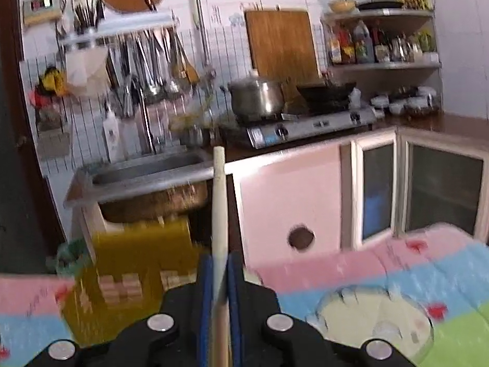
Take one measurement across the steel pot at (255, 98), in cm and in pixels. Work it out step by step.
Physical size ≈ 23.3 cm
Edges: (231, 105), (282, 96)
Size in the image = √((282 - 231)² + (105 - 96)²) = 52 px
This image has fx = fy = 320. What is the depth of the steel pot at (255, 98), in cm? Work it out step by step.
Depth = focal length · physical size / size in the image = 320 · 23.3 / 52 = 143.4 cm
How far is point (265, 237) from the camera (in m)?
1.358
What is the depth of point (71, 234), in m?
1.589
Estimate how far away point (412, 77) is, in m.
1.752
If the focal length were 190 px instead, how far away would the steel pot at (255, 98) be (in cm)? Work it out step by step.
Depth = focal length · physical size / size in the image = 190 · 23.3 / 52 = 85.1 cm
